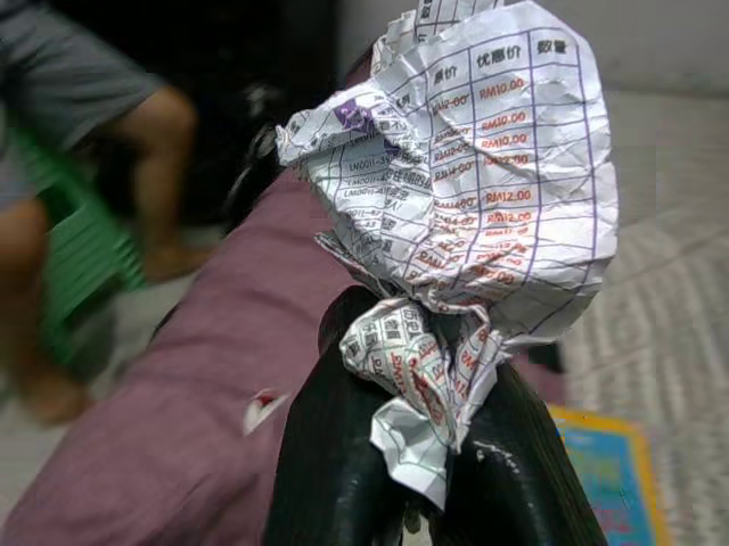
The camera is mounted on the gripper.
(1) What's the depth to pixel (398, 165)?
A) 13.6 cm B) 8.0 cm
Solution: B
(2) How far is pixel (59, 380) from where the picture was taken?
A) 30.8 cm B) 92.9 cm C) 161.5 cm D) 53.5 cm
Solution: B
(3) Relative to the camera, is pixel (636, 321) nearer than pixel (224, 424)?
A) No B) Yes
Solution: A
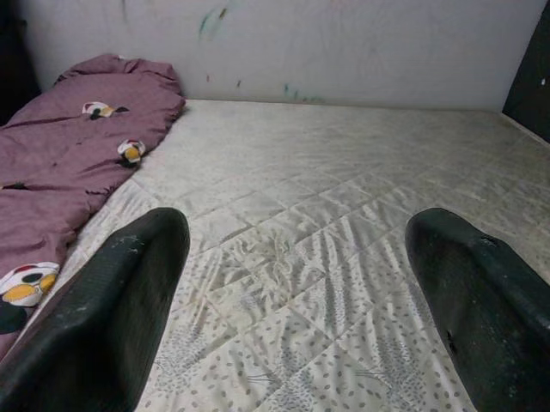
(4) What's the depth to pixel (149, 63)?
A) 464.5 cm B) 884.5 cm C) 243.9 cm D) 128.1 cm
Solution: D
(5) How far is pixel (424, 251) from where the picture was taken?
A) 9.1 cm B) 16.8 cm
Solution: A
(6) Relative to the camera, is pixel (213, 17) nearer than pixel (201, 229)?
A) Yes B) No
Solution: B
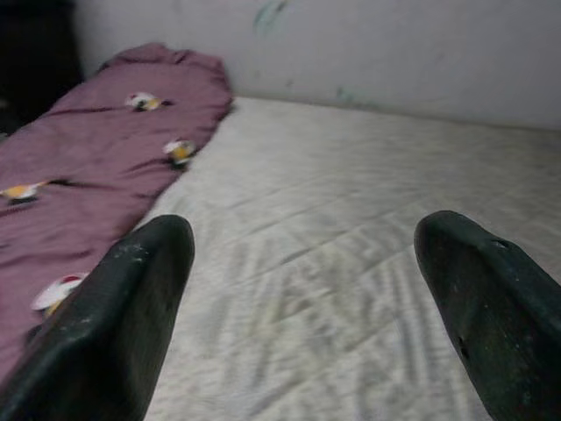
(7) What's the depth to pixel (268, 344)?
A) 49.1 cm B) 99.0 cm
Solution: A
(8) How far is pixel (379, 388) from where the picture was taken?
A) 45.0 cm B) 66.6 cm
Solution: A
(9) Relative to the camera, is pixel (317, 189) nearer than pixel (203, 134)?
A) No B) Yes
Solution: B
